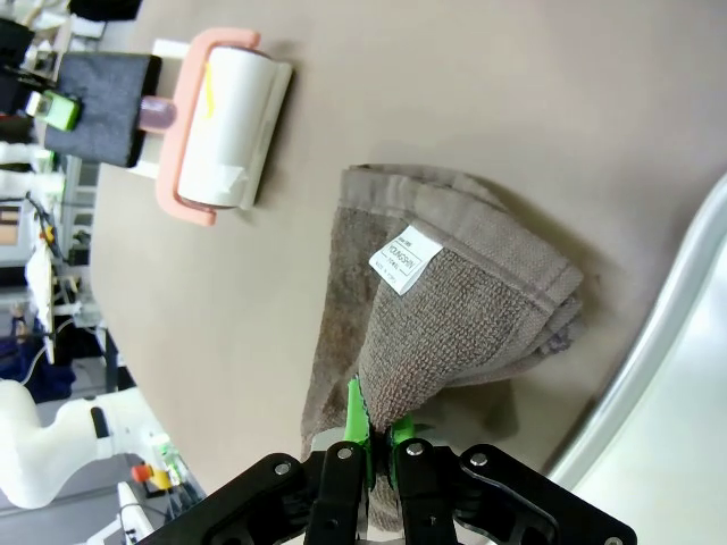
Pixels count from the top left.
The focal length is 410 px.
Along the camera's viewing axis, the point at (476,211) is 14.5 centimetres out.
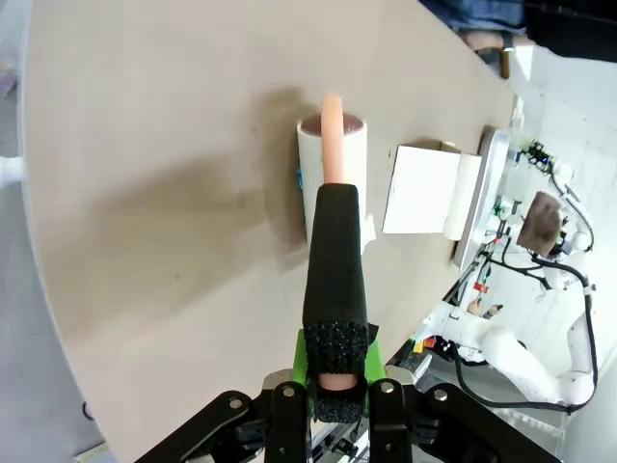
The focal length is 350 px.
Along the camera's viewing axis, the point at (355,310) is 10.4 centimetres out.
